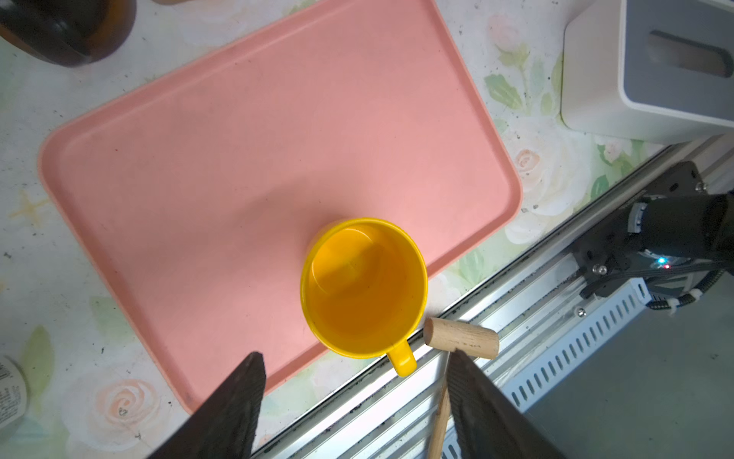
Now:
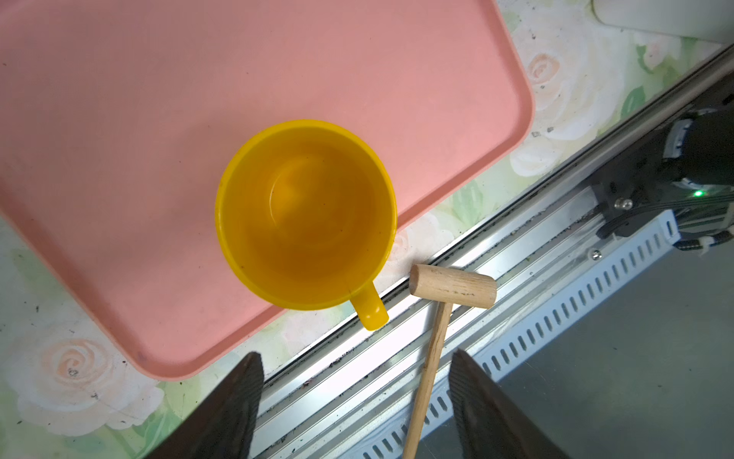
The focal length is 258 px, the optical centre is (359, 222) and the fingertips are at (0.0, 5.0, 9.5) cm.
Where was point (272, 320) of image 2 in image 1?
[306, 366]
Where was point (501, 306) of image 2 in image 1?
[503, 357]
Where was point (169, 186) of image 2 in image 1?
[229, 246]
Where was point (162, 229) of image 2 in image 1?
[219, 282]
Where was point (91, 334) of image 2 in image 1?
[144, 375]
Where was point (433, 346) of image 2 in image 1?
[445, 394]
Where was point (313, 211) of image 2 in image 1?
[347, 271]
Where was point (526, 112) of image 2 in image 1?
[516, 193]
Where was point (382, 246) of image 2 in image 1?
[415, 308]
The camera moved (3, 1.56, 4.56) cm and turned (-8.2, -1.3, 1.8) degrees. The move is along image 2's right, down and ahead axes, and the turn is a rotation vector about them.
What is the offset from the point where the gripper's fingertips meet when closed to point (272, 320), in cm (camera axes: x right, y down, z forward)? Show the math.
Same point in image 1: (306, 366)
Lens distortion: small
Without the rotation = (306, 366) rotated by (8.2, 1.3, -1.8) degrees = (319, 322)
Disparity in x = 319 - 272 = 47 px
Pixels from centre = 319 - 359 = -40 px
Depth = (focal length · move right - pixels from centre · move ahead) / disparity = (258 · 3 - (-40) · 4.56) / 47 = (774 - (-182.4)) / 47 = 956.4 / 47 = 20.3 cm
Right of the camera ≈ -6.8 cm
Down from the camera ≈ 7.2 cm
Offset = (right, down, depth) - fingertips = (-6.8, 7.2, 20.3) - (0.0, 5.0, 9.5) = (-6.8, 2.2, 10.8) cm
Between the fingers? no
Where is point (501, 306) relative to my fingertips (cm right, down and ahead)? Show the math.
Same point in image 1: (503, 357)
Lens distortion: small
Without the rotation = (503, 357) rotated by (8.2, 1.3, -1.8) degrees = (505, 310)
Disparity in x = 505 - 501 = 4 px, too small to triangulate
Depth ≈ 24.5 cm
Right of the camera ≈ 13.6 cm
Down from the camera ≈ 7.5 cm
Offset = (right, down, depth) - fingertips = (13.6, 7.5, 24.5) - (0.0, 5.0, 9.5) = (13.6, 2.5, 15.0) cm
Between the fingers? no
